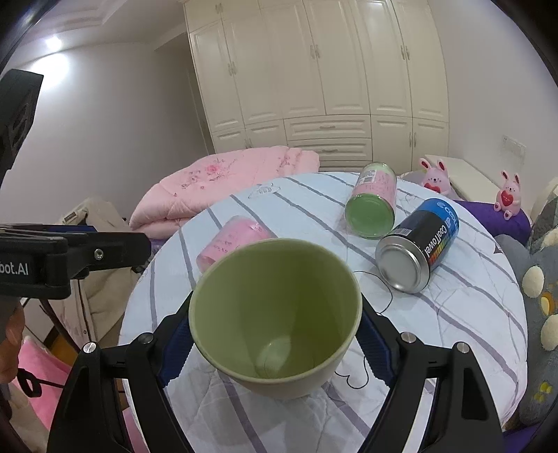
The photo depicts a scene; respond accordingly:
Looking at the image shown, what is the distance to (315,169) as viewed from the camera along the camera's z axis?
1.308 meters

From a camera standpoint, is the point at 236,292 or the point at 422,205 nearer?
the point at 236,292

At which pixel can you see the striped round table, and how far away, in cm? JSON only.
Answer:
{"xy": [453, 314], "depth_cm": 14.6}

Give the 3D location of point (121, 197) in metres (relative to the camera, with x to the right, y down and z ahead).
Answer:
(-1.826, -0.501, 2.053)

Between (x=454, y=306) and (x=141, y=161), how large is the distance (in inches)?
118.83

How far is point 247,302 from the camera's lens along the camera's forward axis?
0.131 m

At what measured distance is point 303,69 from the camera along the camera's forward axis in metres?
1.430

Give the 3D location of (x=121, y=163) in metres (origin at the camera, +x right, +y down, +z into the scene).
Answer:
(-1.826, -0.906, 1.958)

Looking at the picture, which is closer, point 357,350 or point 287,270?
point 287,270

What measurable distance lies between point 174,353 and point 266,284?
73 mm

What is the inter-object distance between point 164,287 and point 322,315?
216mm

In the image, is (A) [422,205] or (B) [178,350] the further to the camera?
(A) [422,205]

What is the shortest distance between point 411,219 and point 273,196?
0.900 ft

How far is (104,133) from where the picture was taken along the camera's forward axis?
162.4 cm

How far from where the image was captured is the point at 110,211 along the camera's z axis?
681 millimetres

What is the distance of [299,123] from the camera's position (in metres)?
1.764

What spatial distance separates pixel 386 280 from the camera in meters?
0.200

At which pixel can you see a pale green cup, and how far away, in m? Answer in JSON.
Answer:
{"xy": [276, 314], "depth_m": 0.144}

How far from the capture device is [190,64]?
102.92 inches
